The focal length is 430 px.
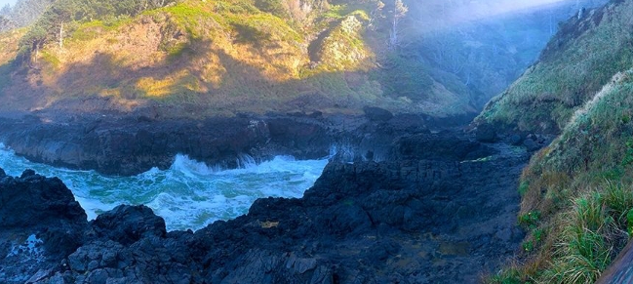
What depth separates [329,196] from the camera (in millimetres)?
12419

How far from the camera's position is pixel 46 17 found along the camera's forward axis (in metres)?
40.3

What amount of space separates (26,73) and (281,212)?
36.3 metres

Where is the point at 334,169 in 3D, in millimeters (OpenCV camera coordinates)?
(575, 883, 13790)

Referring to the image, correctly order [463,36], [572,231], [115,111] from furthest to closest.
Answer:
[463,36]
[115,111]
[572,231]

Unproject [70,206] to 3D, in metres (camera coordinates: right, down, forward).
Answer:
(-5.89, 1.55, 10.49)

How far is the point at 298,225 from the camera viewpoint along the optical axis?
10619mm

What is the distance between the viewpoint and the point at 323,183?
44.0 feet

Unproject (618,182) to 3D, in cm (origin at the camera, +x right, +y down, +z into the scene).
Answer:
(449, 61, 617)

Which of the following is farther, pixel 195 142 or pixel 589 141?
pixel 195 142

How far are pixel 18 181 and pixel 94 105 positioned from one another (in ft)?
74.4

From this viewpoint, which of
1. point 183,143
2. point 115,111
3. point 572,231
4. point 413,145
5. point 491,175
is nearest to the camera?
point 572,231

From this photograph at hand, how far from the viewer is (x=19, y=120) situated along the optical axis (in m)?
28.0

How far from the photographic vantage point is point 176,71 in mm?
33711

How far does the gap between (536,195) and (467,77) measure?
4633 cm

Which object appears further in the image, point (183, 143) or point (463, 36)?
point (463, 36)

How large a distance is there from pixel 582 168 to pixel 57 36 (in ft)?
140

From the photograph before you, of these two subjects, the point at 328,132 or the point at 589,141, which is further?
the point at 328,132

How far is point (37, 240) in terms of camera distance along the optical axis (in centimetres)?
871

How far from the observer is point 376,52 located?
4890 centimetres

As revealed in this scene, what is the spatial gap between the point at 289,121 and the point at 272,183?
831 centimetres

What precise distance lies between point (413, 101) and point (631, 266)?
39.5 meters

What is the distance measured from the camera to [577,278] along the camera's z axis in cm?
459
